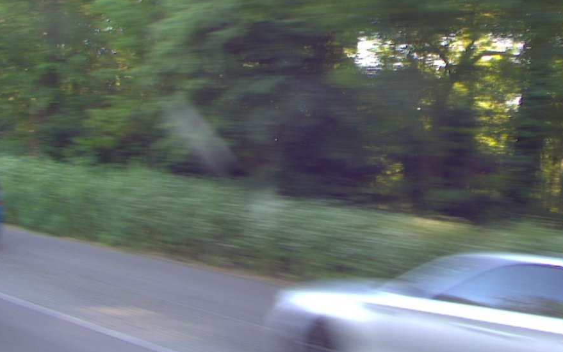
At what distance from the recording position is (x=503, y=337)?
442cm

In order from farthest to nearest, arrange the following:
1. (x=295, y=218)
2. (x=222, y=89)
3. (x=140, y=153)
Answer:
(x=140, y=153), (x=222, y=89), (x=295, y=218)

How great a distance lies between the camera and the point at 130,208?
44.9 feet

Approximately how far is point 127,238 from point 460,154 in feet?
25.1

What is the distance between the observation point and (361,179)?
1583 cm

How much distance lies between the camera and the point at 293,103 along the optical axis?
38.4 ft

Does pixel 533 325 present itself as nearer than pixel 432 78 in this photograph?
Yes

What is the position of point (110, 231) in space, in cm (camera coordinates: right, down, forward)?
(-368, 118, 1401)

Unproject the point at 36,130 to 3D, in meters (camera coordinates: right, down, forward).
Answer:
(-8.03, -1.42, 21.83)

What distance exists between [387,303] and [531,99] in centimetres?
1853

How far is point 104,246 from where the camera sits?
44.3 ft

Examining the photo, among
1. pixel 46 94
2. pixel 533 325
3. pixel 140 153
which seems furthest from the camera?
pixel 46 94

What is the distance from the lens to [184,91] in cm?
1261

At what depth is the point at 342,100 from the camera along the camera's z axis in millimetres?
11655

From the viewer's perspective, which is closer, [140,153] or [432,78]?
[432,78]

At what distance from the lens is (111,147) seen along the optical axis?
1818 cm

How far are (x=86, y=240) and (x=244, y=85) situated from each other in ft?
16.9

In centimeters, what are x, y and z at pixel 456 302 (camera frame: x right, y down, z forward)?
(140, 97, 492)

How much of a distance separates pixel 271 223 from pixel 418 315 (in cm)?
667

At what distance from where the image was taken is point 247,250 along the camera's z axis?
11.9m

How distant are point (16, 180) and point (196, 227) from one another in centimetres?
639

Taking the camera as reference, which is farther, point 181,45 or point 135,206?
point 135,206

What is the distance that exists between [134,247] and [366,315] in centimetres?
902
